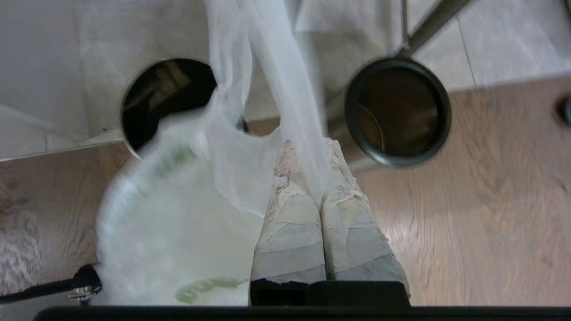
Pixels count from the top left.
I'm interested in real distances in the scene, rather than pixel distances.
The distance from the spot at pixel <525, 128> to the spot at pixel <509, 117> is 6.7 cm.
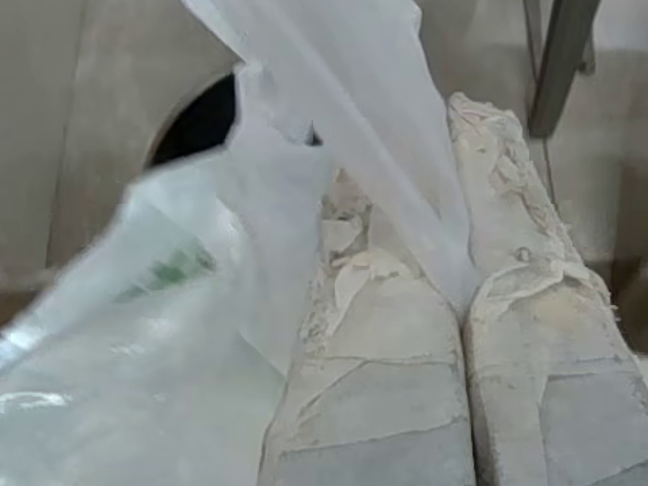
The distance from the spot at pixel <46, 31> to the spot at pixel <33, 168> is 14.6 cm.
